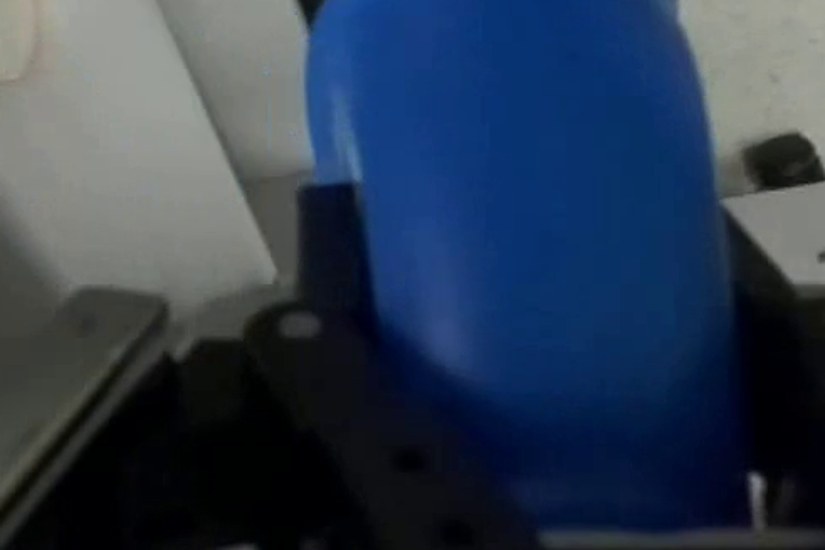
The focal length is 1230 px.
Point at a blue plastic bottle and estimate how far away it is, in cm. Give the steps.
Pixel: (503, 83)
Edges: (367, 241), (717, 194)
Span in the image = sqrt((717 - 367)**2 + (241 - 194)**2) = 353 px
Actual span ~ 3.9 cm
Distance = focal length * actual span / span in the image = 1230 * 3.9 / 353 = 13.6 cm
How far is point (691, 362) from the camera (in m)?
0.13
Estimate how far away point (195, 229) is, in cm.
49.4
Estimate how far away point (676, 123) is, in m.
0.14
